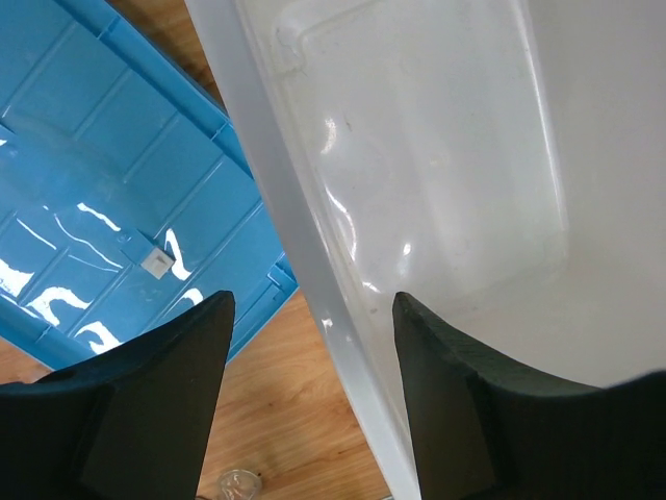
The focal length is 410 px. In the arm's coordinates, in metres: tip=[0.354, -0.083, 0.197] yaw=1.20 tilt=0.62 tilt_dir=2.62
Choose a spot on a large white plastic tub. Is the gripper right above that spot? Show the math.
Large white plastic tub: at (459, 153)
Where the gripper would land: (312, 300)
Gap right in the image ≈ 0.128 m
Gap up in the image ≈ 0.049 m
Image right, in the arm's axes = (cos(yaw), sin(yaw)) = (cos(1.20), sin(1.20)) = (0.362, 0.932)
Image up, in the arm's axes = (-sin(yaw), cos(yaw)) = (-0.932, 0.362)
Move = gap right × image right + gap up × image up = 0.128 × (0.362, 0.932) + 0.049 × (-0.932, 0.362) = (0.001, 0.137) m
Goal = tip + move = (0.354, -0.083) + (0.001, 0.137) = (0.355, 0.054) m
Distance to move = √(0.001² + 0.137²) = 0.137 m
Lined up (within 0.02 m)? 0.137 ≥ 0.02, so no
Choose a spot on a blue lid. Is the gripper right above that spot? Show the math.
Blue lid: at (132, 213)
Where the gripper would land: (312, 300)
Gap right in the image ≈ -0.122 m
Gap up in the image ≈ 0.007 m
Image right, in the arm's axes = (cos(yaw), sin(yaw)) = (cos(1.20), sin(1.20)) = (0.362, 0.932)
Image up, in the arm's axes = (-sin(yaw), cos(yaw)) = (-0.932, 0.362)
Move = gap right × image right + gap up × image up = -0.122 × (0.362, 0.932) + 0.007 × (-0.932, 0.362) = (-0.051, -0.111) m
Goal = tip + move = (0.354, -0.083) + (-0.051, -0.111) = (0.303, -0.194) m
Distance to move = √((-0.051)² + (-0.111)²) = 0.122 m
Lined up (within 0.02 m)? 0.122 ≥ 0.02, so no
